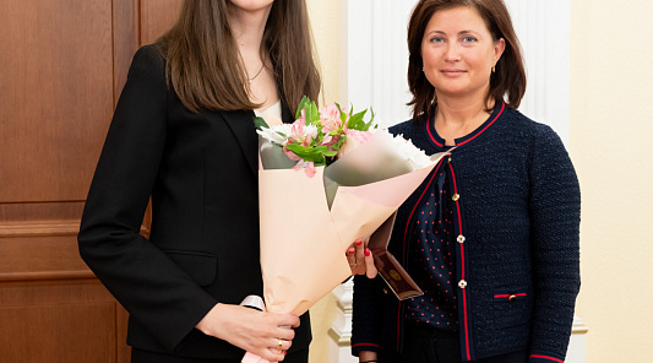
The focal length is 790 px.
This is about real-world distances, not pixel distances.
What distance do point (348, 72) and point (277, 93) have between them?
2.11 feet

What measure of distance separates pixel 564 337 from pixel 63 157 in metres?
1.51

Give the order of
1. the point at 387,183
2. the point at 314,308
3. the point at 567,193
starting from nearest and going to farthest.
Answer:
the point at 387,183, the point at 567,193, the point at 314,308

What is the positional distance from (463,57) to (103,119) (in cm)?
120

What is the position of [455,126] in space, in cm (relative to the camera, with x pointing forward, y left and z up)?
(169, -28, 12)

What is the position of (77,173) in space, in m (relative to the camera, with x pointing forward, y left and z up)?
(2.36, 0.72, 0.02)

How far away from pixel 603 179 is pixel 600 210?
0.10m

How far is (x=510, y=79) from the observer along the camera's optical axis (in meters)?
1.69

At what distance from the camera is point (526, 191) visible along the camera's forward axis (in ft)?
5.27

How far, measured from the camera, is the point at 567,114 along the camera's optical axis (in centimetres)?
234

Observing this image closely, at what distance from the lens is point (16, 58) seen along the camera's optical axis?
91.2 inches

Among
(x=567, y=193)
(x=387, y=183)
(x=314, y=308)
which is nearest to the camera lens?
(x=387, y=183)

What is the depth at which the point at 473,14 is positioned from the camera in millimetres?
1617

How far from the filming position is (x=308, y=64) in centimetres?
168

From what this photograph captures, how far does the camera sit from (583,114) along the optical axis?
248 cm

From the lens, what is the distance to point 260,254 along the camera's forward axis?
4.96 ft

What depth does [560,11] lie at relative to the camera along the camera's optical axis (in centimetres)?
231

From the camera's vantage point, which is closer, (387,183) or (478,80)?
(387,183)

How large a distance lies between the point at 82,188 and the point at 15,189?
19 cm

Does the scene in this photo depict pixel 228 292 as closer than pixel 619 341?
Yes

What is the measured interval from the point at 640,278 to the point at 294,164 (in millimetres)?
1622

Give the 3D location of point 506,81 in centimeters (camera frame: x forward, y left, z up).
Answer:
(170, -39, 22)

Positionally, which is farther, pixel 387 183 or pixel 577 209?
pixel 577 209
